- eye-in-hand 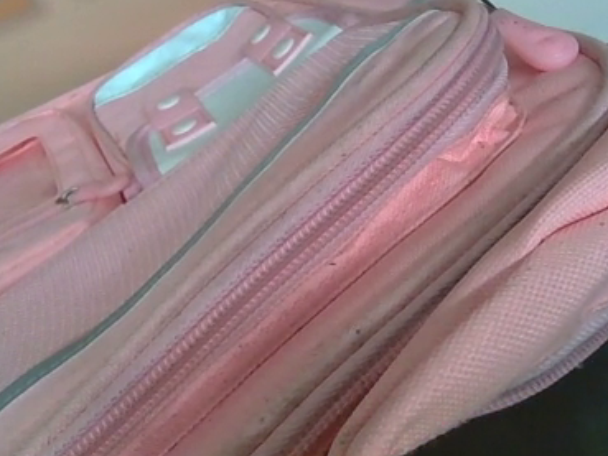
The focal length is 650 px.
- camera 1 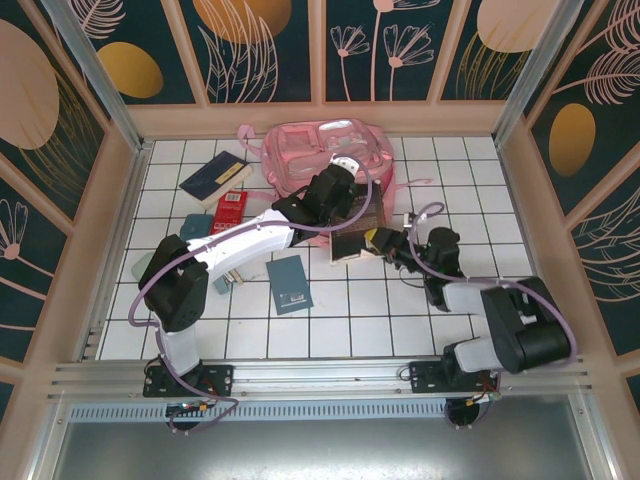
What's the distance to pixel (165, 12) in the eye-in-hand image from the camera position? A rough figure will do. 431 mm.
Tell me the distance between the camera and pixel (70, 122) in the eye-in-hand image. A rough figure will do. 374 mm.
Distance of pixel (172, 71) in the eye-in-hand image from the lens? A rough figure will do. 365 mm.
